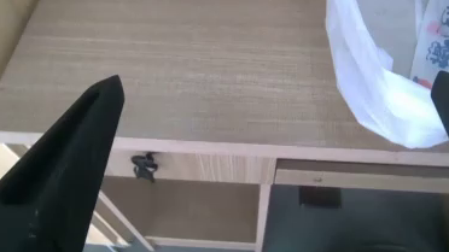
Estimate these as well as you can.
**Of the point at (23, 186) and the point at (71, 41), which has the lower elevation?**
the point at (71, 41)

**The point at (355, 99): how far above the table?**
4.6 cm

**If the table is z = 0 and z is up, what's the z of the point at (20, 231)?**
29.0 cm

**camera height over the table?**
36.4 cm

